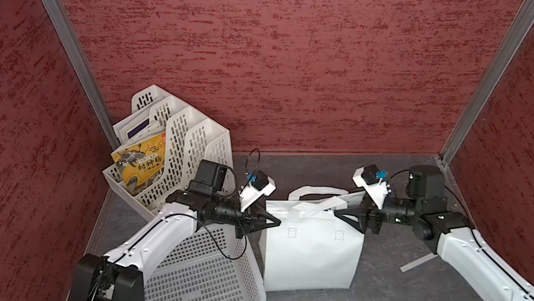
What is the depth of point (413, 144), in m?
1.240
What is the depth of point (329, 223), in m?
0.788
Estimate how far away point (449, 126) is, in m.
1.174
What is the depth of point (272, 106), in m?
1.109
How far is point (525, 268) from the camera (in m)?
0.899
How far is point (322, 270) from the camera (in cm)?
83.1
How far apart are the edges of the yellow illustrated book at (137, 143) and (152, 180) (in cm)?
13.5
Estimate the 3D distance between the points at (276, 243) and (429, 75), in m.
0.698
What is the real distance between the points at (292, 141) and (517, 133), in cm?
66.8
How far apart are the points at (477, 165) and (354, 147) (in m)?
0.401
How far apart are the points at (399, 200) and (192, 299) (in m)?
0.572
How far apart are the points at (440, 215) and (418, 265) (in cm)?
38.3
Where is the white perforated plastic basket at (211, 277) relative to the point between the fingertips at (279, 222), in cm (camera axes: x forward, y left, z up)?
13.3, 18.1, -16.3
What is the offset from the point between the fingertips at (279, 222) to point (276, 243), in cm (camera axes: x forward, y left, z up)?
1.1, 0.6, -5.0
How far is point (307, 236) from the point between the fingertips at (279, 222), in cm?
7.6
